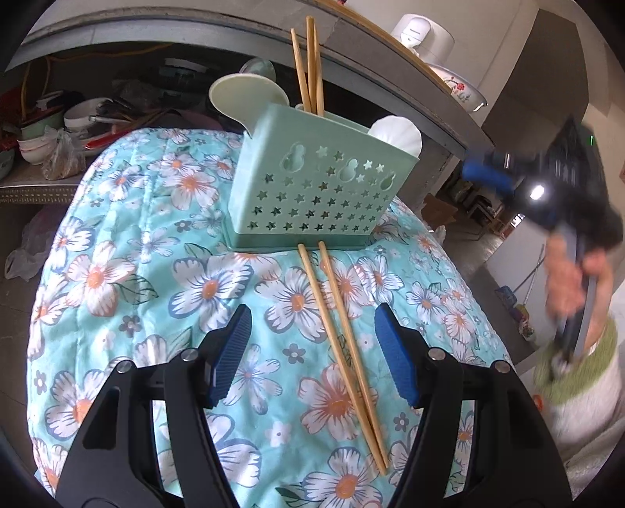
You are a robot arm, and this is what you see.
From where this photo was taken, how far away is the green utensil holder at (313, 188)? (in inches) 8.4 inches
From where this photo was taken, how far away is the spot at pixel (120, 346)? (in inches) 4.4 inches
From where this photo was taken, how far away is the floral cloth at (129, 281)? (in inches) 5.5 inches
